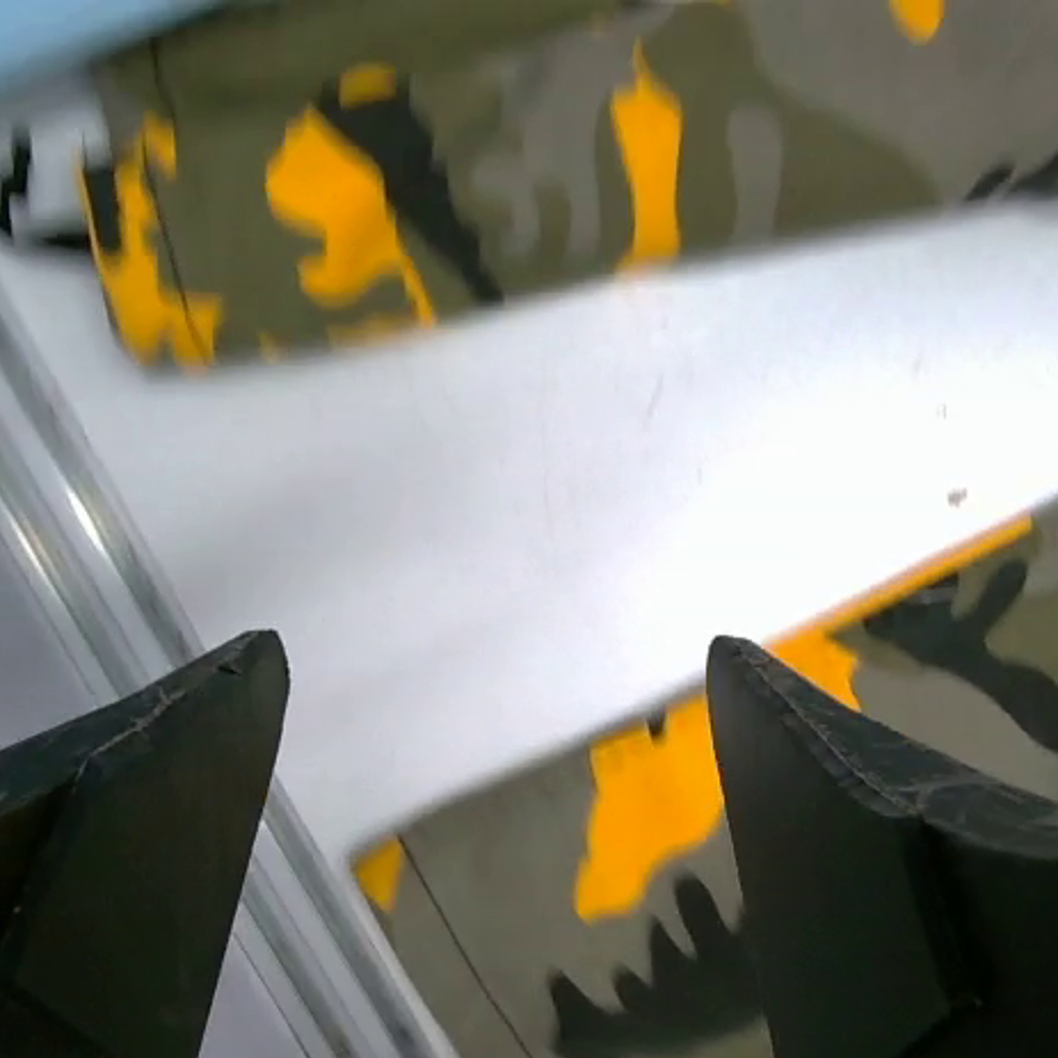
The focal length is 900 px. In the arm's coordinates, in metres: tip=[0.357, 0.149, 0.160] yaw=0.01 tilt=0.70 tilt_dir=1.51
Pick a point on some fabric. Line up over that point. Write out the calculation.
Fabric: pixel (341, 172)
Where the gripper would land: (486, 524)
Offset right in the image ≈ -0.041 m
Offset up in the image ≈ 0.105 m
Image right, in the arm's axes = (cos(yaw), sin(yaw)) = (cos(0.01), sin(0.01)) = (1.000, 0.010)
Image up, in the arm's axes = (-sin(yaw), cos(yaw)) = (-0.010, 1.000)
Move = offset right × image right + offset up × image up = -0.041 × (1.000, 0.010) + 0.105 × (-0.010, 1.000) = (-0.042, 0.105) m
Goal = tip + move = (0.357, 0.149) + (-0.042, 0.105) = (0.315, 0.254) m
Distance to move = √((-0.042)² + 0.105²) = 0.113 m
Lined up before moving (within 0.02 m)? 0.113 ≥ 0.02, so no
